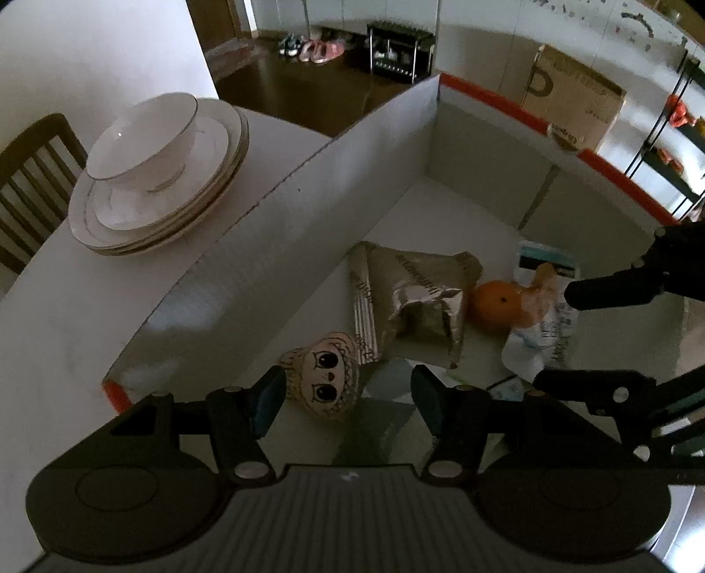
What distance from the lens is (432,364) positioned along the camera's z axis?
0.191 meters

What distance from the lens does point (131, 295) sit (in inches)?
10.07

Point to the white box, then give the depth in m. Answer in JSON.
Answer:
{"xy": [334, 185], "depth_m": 0.185}

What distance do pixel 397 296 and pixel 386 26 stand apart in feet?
6.388

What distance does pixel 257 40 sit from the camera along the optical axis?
211.9cm

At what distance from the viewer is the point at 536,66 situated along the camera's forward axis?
1.028 m

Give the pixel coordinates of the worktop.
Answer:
(53, 334)

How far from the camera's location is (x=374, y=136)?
0.610 ft

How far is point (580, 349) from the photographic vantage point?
0.692 feet

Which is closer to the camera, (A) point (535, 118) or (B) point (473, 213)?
(A) point (535, 118)

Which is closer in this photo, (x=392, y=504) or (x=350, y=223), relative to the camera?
(x=392, y=504)

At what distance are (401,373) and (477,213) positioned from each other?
0.544ft

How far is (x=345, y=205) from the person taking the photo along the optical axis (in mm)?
209

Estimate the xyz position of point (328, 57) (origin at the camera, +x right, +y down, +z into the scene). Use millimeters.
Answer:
(-147, -1587, 1805)

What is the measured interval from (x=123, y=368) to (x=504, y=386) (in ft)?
0.691

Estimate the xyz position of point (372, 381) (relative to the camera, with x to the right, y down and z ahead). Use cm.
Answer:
(1.3, 5.1, 18.7)

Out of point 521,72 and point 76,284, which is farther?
point 521,72

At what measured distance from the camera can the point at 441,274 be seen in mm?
201

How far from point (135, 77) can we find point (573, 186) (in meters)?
1.139
